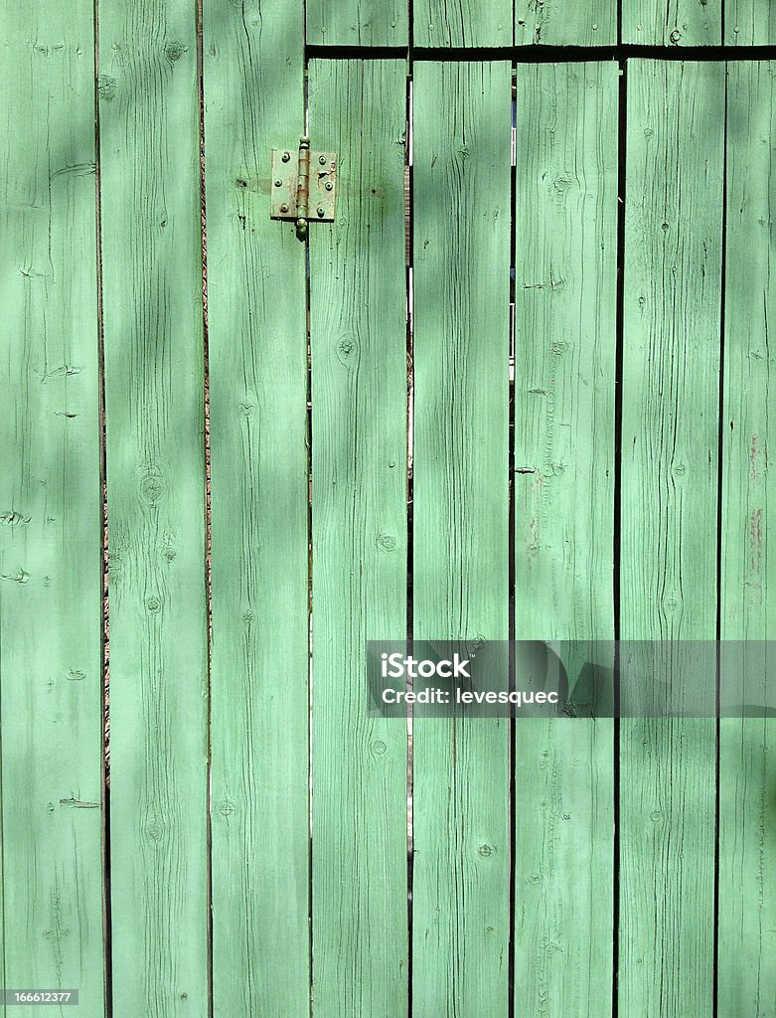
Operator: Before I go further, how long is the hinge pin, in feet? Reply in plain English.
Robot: I'd put the hinge pin at 0.5ft.
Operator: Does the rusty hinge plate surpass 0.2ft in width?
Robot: yes
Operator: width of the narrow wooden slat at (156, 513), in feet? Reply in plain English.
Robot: About 0.4ft across.
